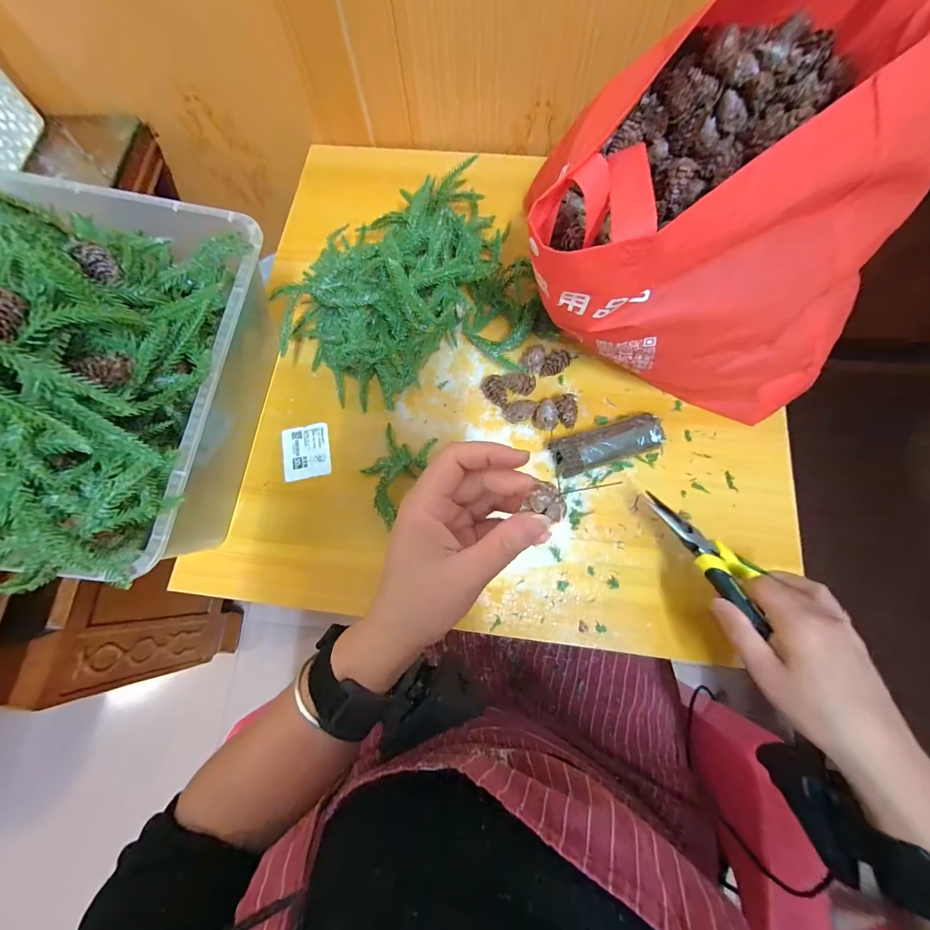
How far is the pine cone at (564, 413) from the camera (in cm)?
40.0
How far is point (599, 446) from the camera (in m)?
0.374
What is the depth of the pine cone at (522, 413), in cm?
40.6
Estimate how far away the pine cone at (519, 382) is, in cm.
40.7
